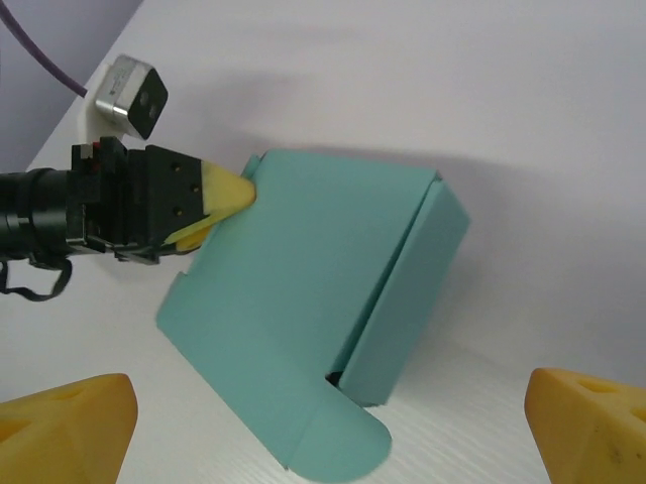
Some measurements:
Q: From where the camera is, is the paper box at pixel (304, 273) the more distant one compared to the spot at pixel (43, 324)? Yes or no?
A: No
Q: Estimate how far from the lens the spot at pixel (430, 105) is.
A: Approx. 0.273 m
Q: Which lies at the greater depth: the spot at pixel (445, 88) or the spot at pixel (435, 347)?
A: The spot at pixel (445, 88)
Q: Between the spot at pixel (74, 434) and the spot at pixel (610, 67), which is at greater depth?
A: The spot at pixel (610, 67)
